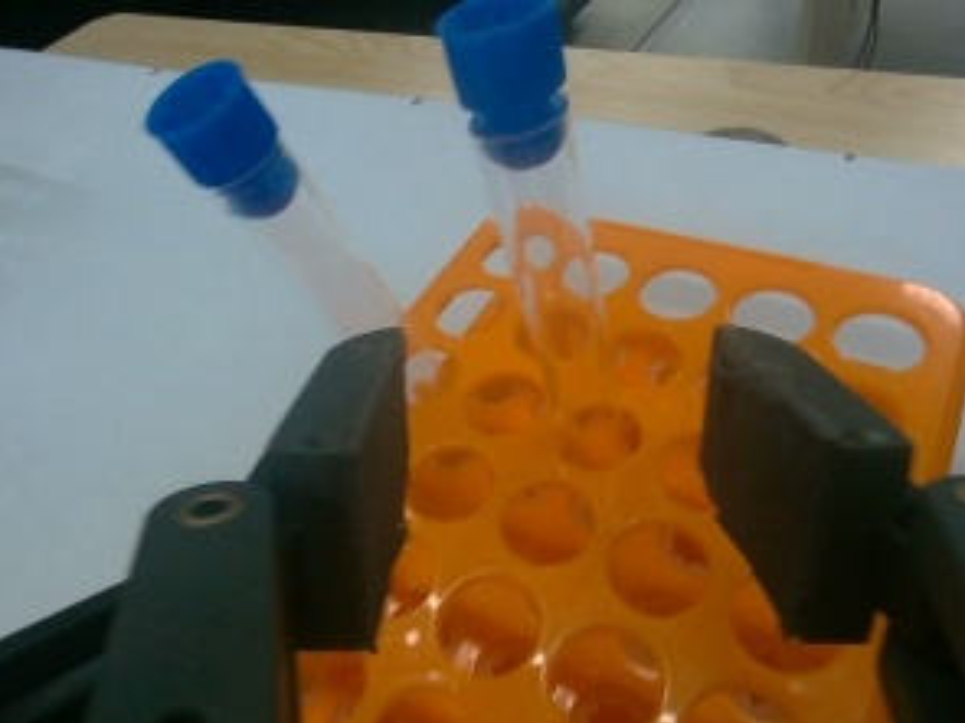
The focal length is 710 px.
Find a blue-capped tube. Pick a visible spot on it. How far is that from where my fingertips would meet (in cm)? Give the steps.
Where the fingertips would meet: pixel (562, 433), depth ≈ 11.2 cm
Blue-capped tube: pixel (210, 122), depth ≈ 9.9 cm
Forward = object depth - fingertip depth = 9.9 - 11.2 = -1.3 cm
Right of the fingertips ≈ -5.0 cm
Down from the fingertips ≈ -4.4 cm
Straight-line distance = sqrt(forward^2 + right^2 + down^2) = sqrt((-1.3)^2 + (-5.0)^2 + (-4.4)^2) = 6.8 cm
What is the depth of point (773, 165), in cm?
27.3
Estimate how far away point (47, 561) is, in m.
0.212
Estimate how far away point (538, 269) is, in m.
0.122
